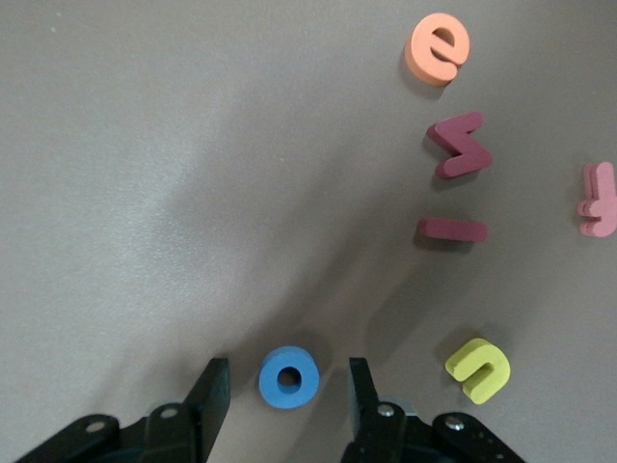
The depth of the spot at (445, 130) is 15.9 cm.
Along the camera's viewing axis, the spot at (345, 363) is 16.5 cm out.
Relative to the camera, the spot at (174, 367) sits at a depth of 15.6 cm.
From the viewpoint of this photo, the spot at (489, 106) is 16.6 cm away.
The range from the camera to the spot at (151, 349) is 15.4 cm.
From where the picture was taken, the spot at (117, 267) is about 15.1 cm away.
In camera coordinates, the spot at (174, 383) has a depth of 15.7 cm.
